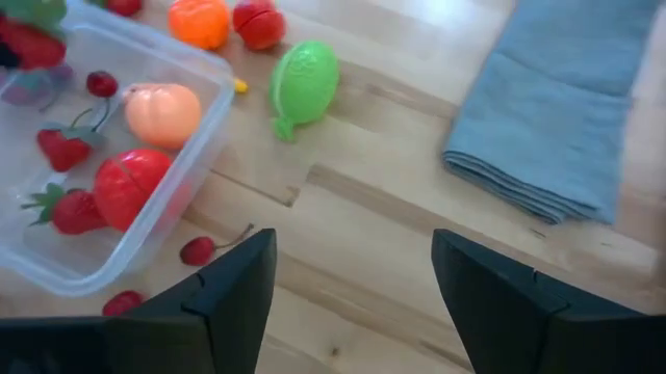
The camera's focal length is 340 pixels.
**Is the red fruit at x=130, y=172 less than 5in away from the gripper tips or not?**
No

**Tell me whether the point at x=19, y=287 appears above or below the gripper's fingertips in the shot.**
The point at x=19, y=287 appears below the gripper's fingertips in the shot.

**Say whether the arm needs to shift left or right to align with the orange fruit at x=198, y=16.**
Left, judging by the image.

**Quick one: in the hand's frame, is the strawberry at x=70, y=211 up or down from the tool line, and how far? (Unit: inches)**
Shift 1.7in down.

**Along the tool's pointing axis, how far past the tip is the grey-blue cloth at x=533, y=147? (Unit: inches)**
Roughly 6.7in ahead of the tips.

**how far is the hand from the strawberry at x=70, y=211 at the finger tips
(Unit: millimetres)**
About 230mm straight-line.

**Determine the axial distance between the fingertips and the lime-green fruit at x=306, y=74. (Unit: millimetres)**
Still 174mm.

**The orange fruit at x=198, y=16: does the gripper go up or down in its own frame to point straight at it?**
Go up.

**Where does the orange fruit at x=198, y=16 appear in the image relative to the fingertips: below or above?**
The orange fruit at x=198, y=16 appears above the fingertips in the image.

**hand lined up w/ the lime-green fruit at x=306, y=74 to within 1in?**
No

